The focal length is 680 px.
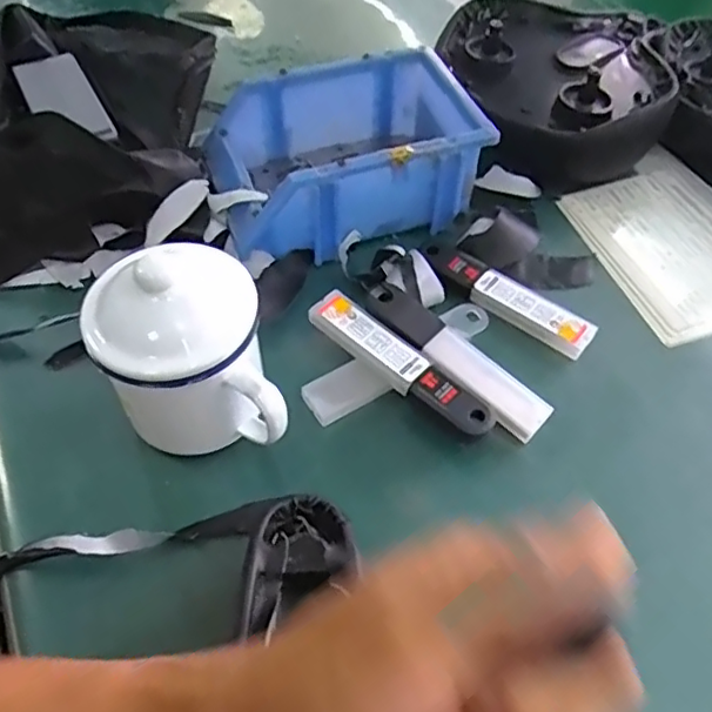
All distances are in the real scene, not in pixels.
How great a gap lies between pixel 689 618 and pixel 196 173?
0.40 m

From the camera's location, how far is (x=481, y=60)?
554mm

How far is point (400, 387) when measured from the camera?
0.39m

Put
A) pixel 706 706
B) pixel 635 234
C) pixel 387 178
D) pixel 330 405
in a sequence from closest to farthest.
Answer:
pixel 706 706 → pixel 330 405 → pixel 387 178 → pixel 635 234

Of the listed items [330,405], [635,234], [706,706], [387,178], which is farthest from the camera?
[635,234]

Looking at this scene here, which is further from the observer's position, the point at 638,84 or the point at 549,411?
the point at 638,84

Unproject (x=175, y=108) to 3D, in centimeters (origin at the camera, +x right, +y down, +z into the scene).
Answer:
(-14.0, -19.2, 52.9)

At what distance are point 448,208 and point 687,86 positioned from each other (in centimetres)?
23.7

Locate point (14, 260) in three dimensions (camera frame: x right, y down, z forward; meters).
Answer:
(-0.230, -0.064, 0.459)

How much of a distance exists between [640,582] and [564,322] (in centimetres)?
16.0

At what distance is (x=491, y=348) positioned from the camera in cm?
42.2

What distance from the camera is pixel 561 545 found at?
0.17 metres

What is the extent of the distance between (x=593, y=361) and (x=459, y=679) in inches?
11.74

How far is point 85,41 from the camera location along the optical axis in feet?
2.03

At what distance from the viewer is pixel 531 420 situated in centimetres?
38.8

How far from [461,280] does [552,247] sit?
85 millimetres

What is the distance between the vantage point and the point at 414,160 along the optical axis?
1.443 feet

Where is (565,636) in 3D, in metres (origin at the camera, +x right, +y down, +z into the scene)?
(0.050, 0.067, 0.163)

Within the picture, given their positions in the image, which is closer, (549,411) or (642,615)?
(642,615)

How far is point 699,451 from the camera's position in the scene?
38.7 centimetres

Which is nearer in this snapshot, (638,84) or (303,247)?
(303,247)

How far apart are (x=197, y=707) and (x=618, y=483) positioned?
0.871 feet

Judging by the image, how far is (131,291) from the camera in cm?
31.6
